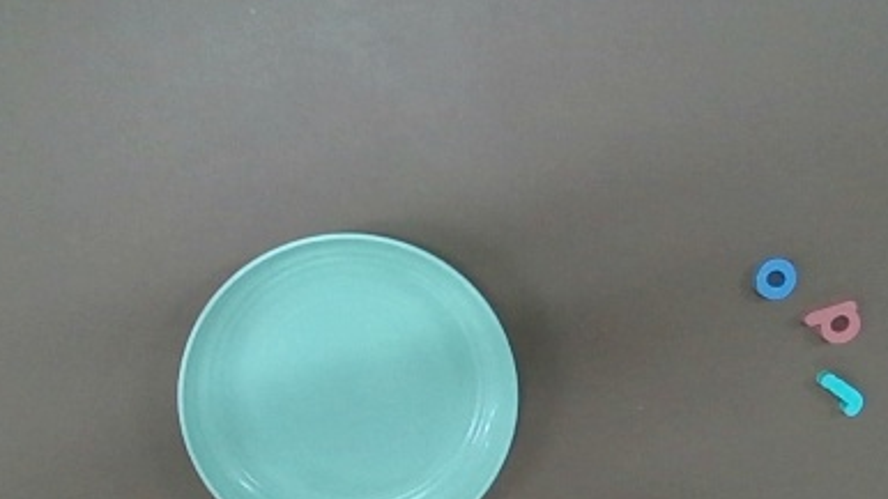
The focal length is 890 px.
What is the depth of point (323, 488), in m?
0.549
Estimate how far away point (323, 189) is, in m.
0.524
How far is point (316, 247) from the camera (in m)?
0.515
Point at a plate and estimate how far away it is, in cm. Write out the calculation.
Pixel: (346, 371)
Endpoints: (178, 396), (516, 396)
Size in pixels = 516 - 178 = 338 px
Actual size ≈ 19.9 cm
Distance from the camera = focal length * actual size / size in pixels = 890 * 19.9 / 338 = 52.4 cm
